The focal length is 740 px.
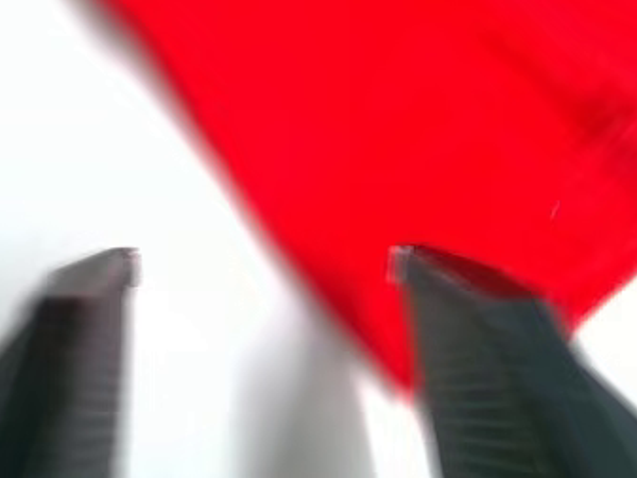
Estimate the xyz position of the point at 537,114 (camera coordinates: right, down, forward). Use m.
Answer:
(0.038, -0.022, 0.133)

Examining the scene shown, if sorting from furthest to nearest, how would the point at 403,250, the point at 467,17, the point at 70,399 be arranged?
the point at 467,17, the point at 403,250, the point at 70,399

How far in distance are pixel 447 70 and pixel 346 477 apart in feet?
0.235

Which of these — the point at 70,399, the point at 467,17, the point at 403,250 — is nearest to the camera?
the point at 70,399

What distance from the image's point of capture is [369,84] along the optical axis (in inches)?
5.11

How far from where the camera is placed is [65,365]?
6.7cm

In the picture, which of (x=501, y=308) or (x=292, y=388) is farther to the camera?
(x=292, y=388)

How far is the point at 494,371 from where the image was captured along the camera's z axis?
7.3cm

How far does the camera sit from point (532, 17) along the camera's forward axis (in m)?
0.145

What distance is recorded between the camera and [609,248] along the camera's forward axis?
4.87 inches

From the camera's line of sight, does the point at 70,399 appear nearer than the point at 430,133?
Yes

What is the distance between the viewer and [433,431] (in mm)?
89

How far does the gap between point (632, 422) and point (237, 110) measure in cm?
7.9

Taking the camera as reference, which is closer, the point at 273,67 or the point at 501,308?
the point at 501,308

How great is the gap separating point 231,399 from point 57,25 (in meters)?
0.076

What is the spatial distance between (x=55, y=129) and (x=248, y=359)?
51 mm

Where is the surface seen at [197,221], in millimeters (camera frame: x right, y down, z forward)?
(-19, -3, 118)

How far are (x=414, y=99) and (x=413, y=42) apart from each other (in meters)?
0.013

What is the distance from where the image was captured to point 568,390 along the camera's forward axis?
68mm

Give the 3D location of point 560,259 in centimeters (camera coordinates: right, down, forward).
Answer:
(3.8, 0.3, 12.2)

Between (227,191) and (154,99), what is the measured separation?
0.022 meters

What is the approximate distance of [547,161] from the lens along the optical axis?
0.423 ft

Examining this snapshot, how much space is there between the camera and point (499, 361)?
7.1 cm
